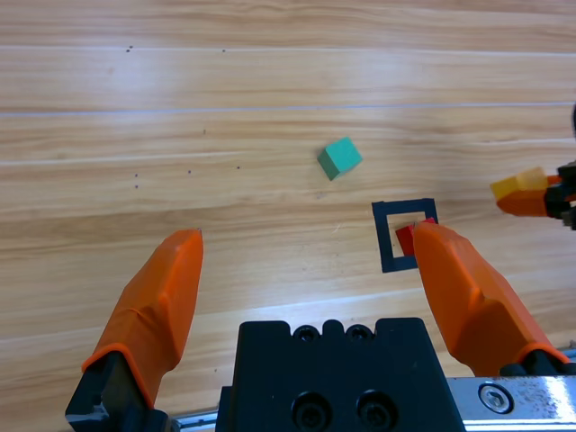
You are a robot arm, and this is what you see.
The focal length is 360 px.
How wide do my fingers need to spread to hold the green cube at (340,157)?
Options: 5.2 cm | 1.4 cm | 2.2 cm | 3.4 cm
5.2 cm
